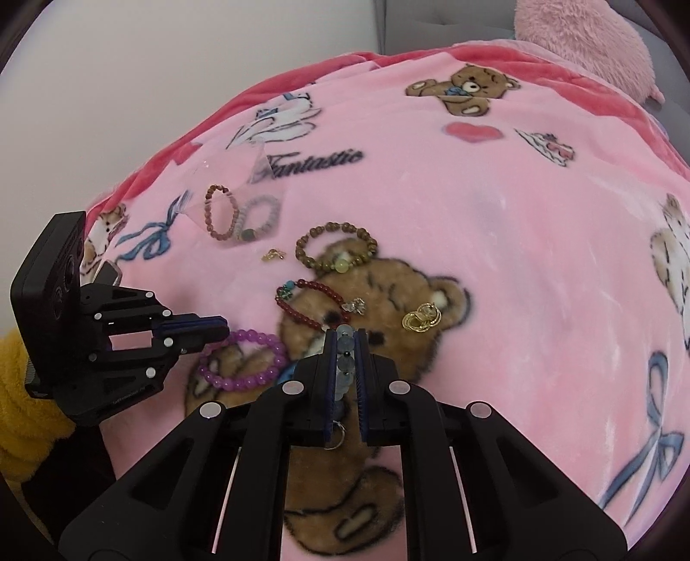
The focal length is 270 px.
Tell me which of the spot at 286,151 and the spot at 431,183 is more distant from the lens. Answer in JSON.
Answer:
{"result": "spot at 286,151"}
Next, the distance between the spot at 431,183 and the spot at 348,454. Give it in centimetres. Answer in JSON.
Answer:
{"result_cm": 24.7}
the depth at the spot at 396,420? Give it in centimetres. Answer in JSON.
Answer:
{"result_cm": 6.9}
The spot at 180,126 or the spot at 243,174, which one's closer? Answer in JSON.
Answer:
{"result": "spot at 243,174"}
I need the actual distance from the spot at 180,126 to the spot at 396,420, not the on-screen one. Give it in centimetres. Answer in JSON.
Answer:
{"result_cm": 91.8}
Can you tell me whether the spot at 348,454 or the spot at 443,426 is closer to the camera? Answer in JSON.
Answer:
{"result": "spot at 443,426"}
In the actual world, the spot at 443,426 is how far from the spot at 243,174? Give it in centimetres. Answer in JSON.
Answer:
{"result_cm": 39.1}
